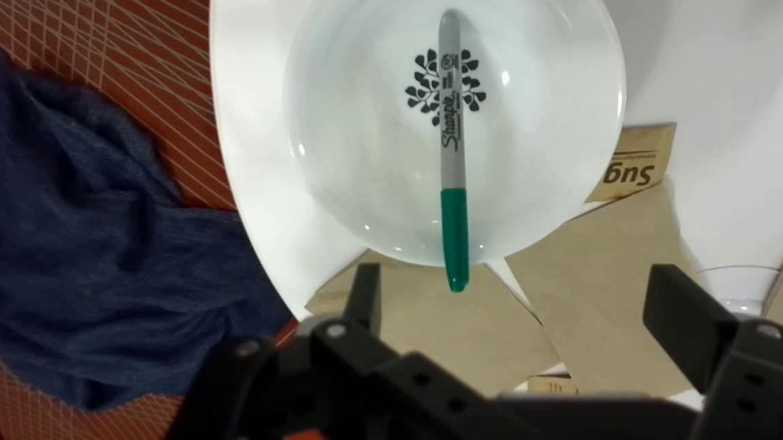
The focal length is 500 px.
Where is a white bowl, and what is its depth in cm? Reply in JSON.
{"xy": [546, 89], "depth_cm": 25.1}
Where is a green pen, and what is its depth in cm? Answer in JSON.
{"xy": [455, 215], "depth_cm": 24.3}
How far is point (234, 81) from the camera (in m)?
0.27
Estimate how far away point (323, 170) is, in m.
0.24
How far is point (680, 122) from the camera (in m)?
0.29
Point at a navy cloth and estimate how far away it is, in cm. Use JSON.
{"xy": [121, 275], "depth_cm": 59.1}
